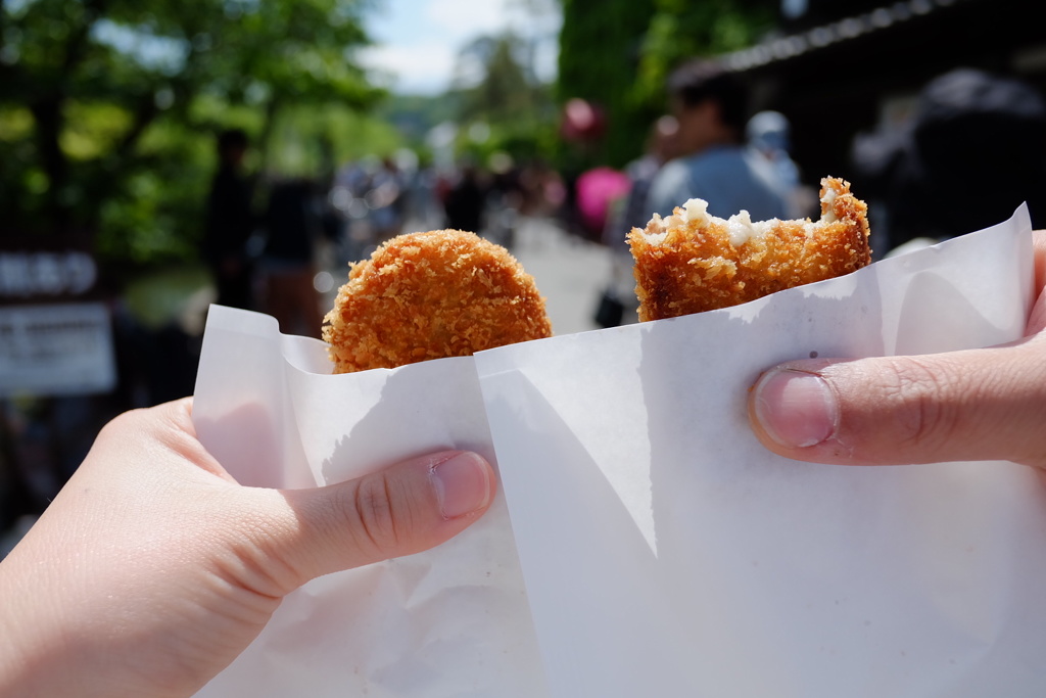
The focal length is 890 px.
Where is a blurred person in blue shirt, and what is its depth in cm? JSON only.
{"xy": [715, 150], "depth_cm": 310.9}
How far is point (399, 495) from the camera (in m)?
1.719
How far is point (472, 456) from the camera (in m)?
1.733
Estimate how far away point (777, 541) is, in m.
1.713
